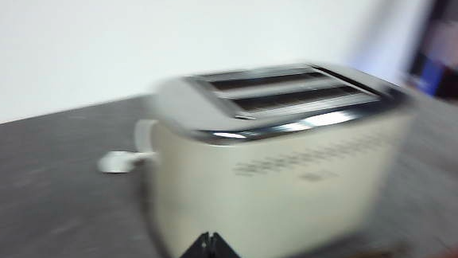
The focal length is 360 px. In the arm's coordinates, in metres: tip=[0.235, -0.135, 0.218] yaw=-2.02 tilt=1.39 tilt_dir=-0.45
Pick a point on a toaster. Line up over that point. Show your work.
Toaster: pixel (273, 155)
Going straight down, the gripper lands: below the picture
Error right in the picture ≈ 0.051 m
Error up in the picture ≈ 0.155 m
Picture right, in the arm's axes = (cos(yaw), sin(yaw)) = (cos(-2.02), sin(-2.02)) = (-0.434, -0.901)
Picture up, in the arm's axes = (-sin(yaw), cos(yaw)) = (0.901, -0.434)
Move = error right · picture right + error up · picture up = 0.051 · (-0.434, -0.901) + 0.155 · (0.901, -0.434) = (0.118, -0.113) m
New position = tip + move = (0.235, -0.135) + (0.118, -0.113) = (0.353, -0.248) m
Length of the move = √(0.118² + (-0.113)²) = 0.163 m
Lined up before the move (within 0.02 m)? 0.163 ≥ 0.02, so no
